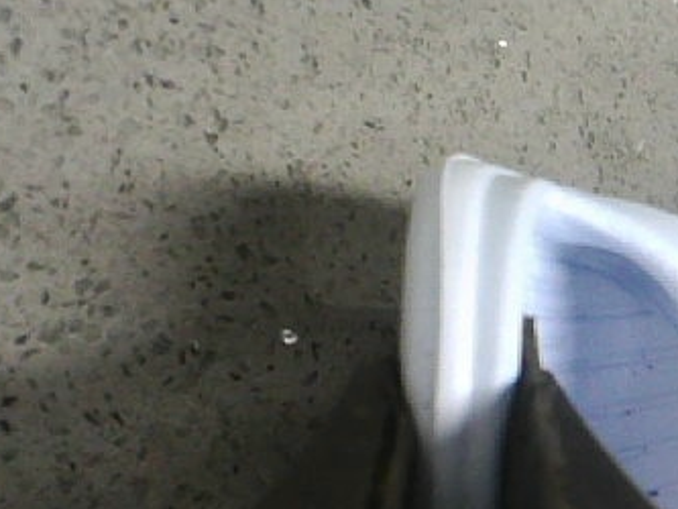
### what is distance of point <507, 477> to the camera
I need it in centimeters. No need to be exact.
11 centimeters

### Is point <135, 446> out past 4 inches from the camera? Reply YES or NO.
YES

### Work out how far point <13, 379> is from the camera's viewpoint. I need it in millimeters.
160 millimeters

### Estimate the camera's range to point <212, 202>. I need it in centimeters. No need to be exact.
19 centimeters

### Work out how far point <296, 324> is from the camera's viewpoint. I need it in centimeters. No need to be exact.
19 centimeters

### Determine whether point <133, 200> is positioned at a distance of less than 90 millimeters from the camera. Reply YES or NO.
NO

